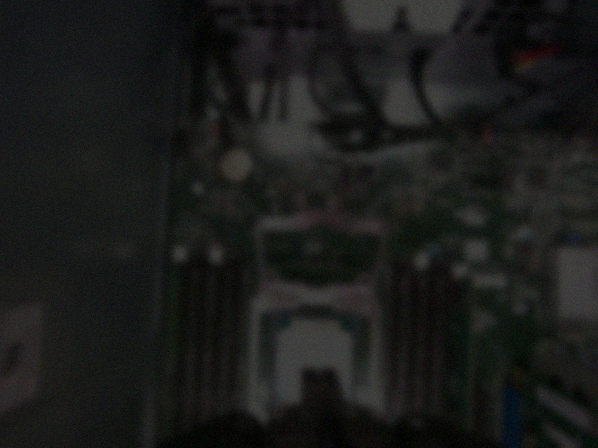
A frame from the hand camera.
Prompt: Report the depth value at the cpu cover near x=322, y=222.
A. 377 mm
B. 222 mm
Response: B

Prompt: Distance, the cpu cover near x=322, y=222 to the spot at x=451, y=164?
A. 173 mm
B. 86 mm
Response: B

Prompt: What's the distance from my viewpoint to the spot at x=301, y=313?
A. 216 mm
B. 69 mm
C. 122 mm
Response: A

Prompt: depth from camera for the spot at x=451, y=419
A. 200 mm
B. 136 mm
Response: A

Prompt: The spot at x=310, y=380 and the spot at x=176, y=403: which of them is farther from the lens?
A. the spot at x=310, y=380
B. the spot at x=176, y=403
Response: B

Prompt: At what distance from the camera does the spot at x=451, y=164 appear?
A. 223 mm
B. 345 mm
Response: A

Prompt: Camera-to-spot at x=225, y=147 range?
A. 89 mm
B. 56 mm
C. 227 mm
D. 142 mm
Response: C

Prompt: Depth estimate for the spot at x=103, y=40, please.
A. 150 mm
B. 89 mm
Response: A

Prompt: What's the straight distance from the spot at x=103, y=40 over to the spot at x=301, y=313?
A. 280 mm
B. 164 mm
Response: B

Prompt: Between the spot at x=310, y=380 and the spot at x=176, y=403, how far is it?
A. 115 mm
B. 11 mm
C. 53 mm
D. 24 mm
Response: A

